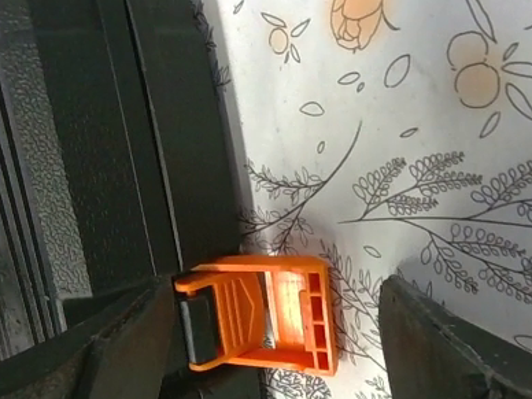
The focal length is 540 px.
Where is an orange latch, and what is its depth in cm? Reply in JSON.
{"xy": [295, 292], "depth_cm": 17.3}
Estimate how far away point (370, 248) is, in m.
0.153
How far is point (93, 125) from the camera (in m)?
0.149
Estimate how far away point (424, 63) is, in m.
0.128
